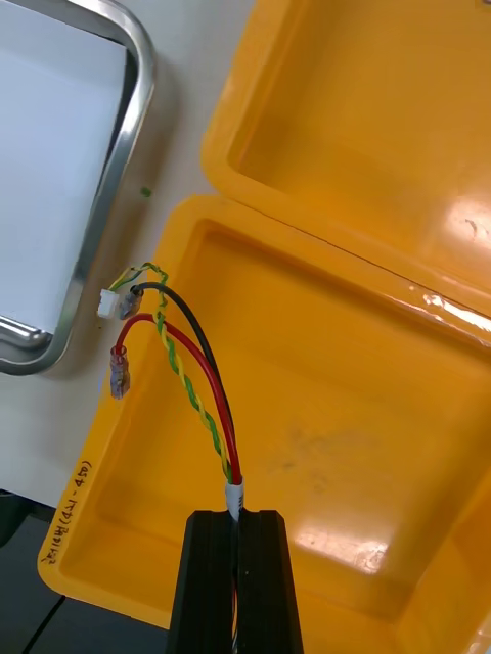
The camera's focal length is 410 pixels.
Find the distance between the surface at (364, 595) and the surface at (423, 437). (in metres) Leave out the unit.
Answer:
0.166
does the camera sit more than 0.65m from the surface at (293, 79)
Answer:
No
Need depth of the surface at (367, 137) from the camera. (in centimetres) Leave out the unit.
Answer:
28.8
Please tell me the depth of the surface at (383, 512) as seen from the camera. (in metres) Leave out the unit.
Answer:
0.354
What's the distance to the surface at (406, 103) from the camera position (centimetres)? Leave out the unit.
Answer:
28.3
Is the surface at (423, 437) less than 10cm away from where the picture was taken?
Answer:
No
